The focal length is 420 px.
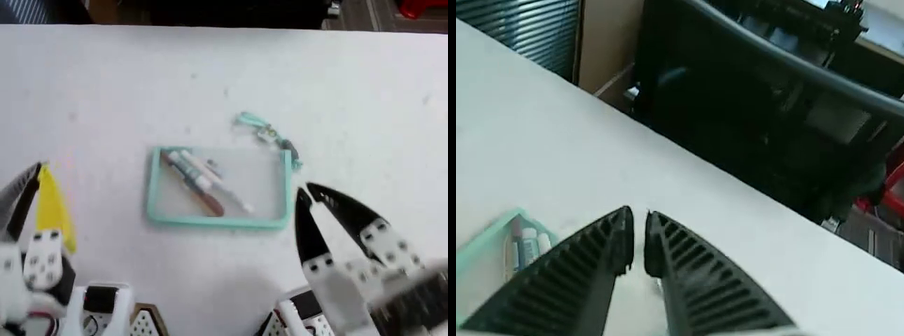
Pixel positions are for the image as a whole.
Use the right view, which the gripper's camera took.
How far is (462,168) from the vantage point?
18.52 inches

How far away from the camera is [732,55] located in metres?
0.65

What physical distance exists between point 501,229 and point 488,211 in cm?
2.8

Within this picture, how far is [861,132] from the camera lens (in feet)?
2.15

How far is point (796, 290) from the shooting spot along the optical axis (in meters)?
0.51

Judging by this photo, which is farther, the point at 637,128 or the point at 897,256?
the point at 897,256

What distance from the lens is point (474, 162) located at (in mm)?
481

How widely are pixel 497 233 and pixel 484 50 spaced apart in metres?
0.34

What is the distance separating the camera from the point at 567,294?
0.305 ft

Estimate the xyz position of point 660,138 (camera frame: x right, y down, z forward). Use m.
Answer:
(-0.028, -0.043, 0.621)

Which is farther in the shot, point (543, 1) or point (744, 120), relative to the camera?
point (543, 1)

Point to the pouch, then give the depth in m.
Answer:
(472, 268), 0.394 m

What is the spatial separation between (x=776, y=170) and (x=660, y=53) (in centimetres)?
30.3

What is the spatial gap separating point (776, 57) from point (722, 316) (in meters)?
0.56

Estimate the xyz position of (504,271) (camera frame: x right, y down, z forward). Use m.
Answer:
(-0.167, 0.099, 0.403)

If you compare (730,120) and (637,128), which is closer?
(637,128)

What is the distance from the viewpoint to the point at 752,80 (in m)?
0.67

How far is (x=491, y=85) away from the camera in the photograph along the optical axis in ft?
1.91
